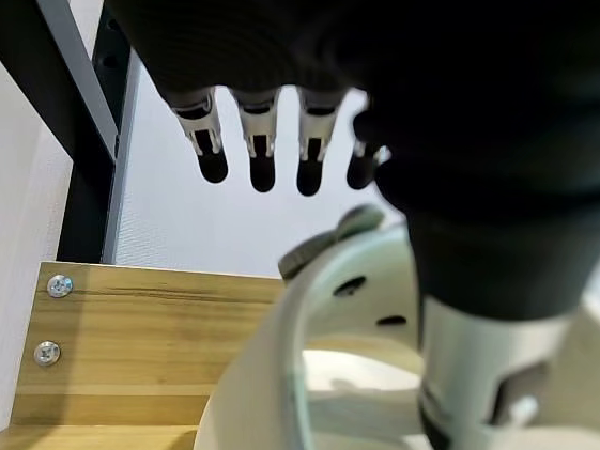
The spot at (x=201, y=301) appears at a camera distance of 13.5 cm.
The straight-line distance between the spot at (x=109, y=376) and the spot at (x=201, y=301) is 4.1 cm.
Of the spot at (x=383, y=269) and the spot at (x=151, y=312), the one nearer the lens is the spot at (x=383, y=269).
